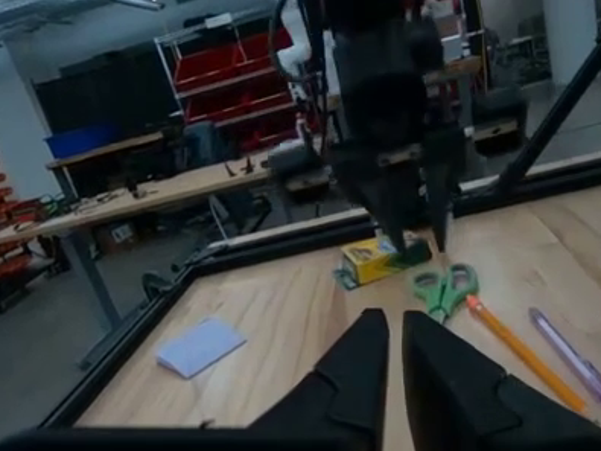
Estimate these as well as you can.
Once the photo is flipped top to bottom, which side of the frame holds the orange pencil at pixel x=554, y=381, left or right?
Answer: Right.
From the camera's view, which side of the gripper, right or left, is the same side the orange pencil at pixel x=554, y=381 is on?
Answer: Right.
